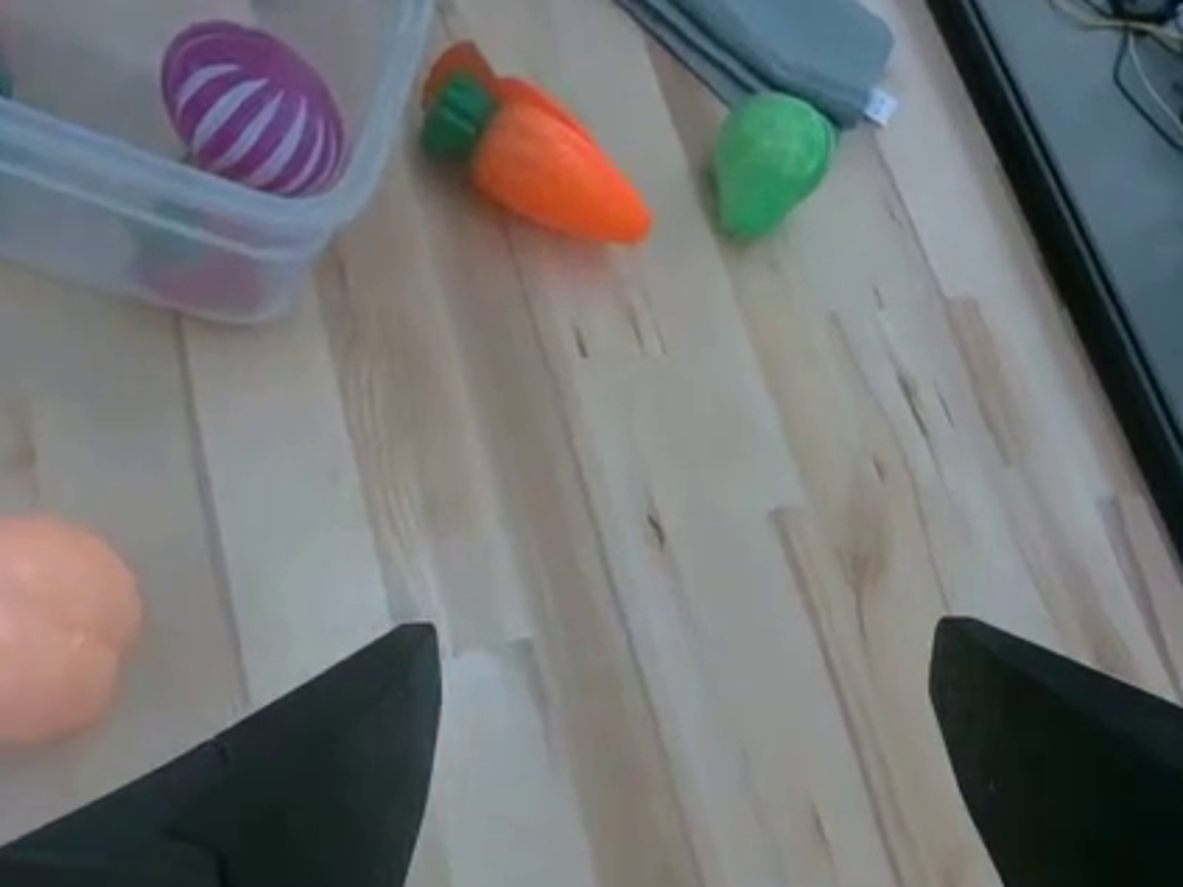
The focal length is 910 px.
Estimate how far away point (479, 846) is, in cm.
26.5
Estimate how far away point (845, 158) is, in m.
0.459
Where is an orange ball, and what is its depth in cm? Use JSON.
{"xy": [6, 630], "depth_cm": 19.4}
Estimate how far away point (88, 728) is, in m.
0.233
